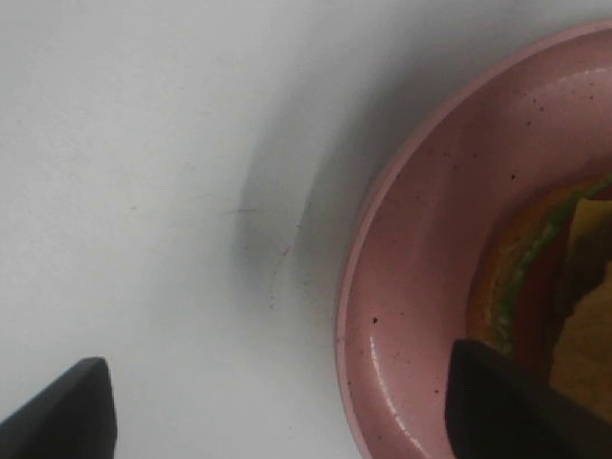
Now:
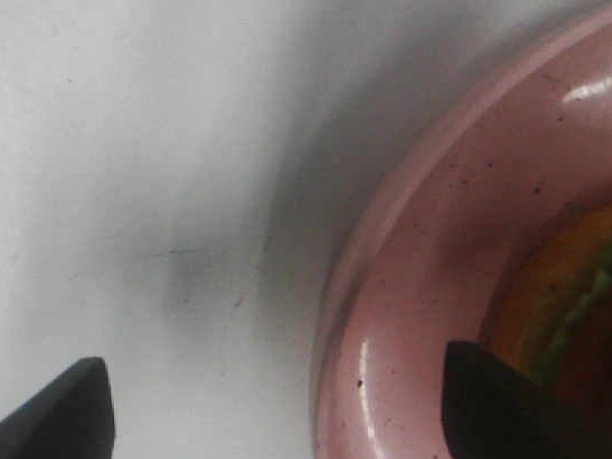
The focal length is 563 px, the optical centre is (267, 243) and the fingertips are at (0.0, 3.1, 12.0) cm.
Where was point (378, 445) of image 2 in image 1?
[388, 375]
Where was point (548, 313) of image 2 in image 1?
[513, 257]
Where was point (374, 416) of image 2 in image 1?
[386, 350]
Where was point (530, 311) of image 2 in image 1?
[500, 257]
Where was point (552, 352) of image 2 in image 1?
[514, 283]
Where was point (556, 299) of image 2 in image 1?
[518, 246]
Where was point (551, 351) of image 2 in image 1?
[513, 283]
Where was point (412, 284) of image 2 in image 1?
[417, 243]
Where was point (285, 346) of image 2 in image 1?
[318, 289]
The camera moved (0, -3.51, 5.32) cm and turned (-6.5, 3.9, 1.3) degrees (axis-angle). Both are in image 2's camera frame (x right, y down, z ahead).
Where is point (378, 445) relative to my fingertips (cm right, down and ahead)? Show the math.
Match in image 1: (388, 375)
Lens distortion: small
With the camera's turn undone = (388, 375) rotated by (6.5, -3.9, -1.3) degrees = (349, 306)
Shift in y = 306 − 445 = -139 px
Pixels from centre = 306 − 243 = 63 px
Depth = (focal length × move down − pixels from centre × move ahead) ÷ shift = (563 × (-3.51) − 63 × 5.32) ÷ (-139) = (-1976.13 − 335.16) ÷ (-139) = -2311.29 ÷ (-139) = 16.6 cm
Right of the camera = (x − centre x) × depth ÷ focal length = (378 − 267) × 16.6 ÷ 563 = 3.3 cm
Down from the camera = (y − centre y) × depth ÷ focal length = (445 − 243) × 16.6 ÷ 563 = 6.0 cm
Offset = (right, down, depth) − fingertips = (3.3, 6.0, 16.6) − (0.0, 3.1, 12.0) = (3.3, 2.9, 4.6) cm
Between the fingers? no
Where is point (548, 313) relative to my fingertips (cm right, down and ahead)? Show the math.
Match in image 1: (513, 257)
Lens distortion: small
With the camera's turn undone = (513, 257) rotated by (6.5, -3.9, -1.3) degrees = (469, 188)
Shift in y = 188 − 313 = -125 px
Pixels from centre = 188 − 243 = -55 px
Depth = (focal length × move down − pixels from centre × move ahead) ÷ shift = (563 × (-3.51) − (-55) × 5.32) ÷ (-125) = (-1976.13 − (-292.6)) ÷ (-125) = -1683.53 ÷ (-125) = 13.5 cm
Right of the camera = (x − centre x) × depth ÷ focal length = (548 − 267) × 13.5 ÷ 563 = 6.7 cm
Down from the camera = (y − centre y) × depth ÷ focal length = (313 − 243) × 13.5 ÷ 563 = 1.7 cm
Offset = (right, down, depth) − fingertips = (6.7, 1.7, 13.5) − (0.0, 3.1, 12.0) = (6.7, -1.4, 1.5) cm
Between the fingers? no
